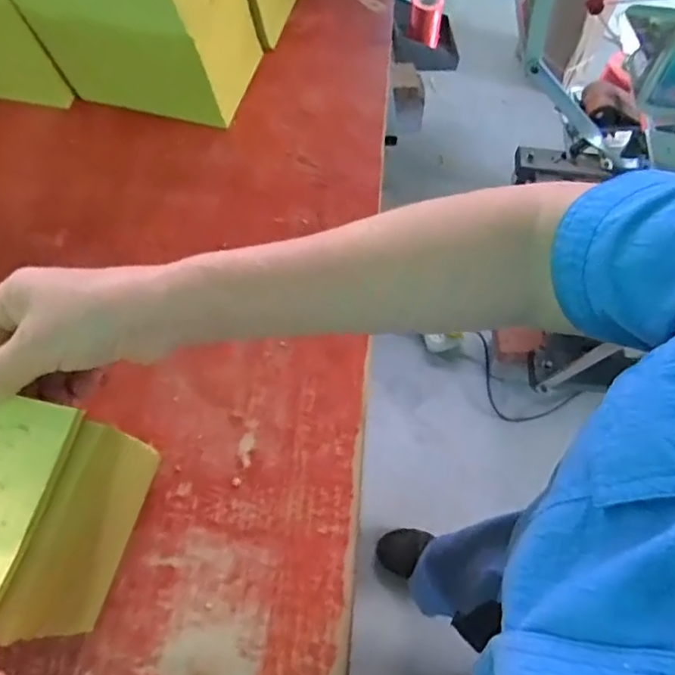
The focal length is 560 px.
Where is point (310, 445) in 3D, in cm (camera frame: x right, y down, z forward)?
(-1.9, 8.4, 45.5)

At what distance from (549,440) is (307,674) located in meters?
1.13

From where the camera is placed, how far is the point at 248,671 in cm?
39.5

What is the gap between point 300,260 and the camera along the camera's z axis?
0.32 meters

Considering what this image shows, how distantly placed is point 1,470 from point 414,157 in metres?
1.47

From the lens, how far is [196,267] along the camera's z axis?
318mm

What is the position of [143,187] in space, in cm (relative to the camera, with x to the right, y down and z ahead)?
(-18.3, -14.6, 55.7)

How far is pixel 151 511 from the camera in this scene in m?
0.44

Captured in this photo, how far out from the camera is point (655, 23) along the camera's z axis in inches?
35.42

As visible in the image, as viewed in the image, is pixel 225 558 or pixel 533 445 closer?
pixel 225 558

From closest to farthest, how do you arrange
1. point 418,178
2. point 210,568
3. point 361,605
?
point 210,568
point 361,605
point 418,178

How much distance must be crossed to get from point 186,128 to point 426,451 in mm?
1056

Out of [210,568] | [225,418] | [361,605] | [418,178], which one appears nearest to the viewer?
[210,568]

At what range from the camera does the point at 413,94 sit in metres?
1.57

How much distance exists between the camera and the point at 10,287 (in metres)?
0.33

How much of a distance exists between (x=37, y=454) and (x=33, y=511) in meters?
0.03

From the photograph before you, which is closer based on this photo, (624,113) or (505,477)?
(624,113)

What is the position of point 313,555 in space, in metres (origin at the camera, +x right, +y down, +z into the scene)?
(-0.015, 0.158, 0.422)

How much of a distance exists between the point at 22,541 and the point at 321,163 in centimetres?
40.8

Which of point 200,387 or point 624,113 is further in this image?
point 624,113

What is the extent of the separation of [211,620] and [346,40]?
0.60m

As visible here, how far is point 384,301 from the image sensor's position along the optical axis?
1.074 ft

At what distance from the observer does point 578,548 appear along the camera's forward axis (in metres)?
0.26
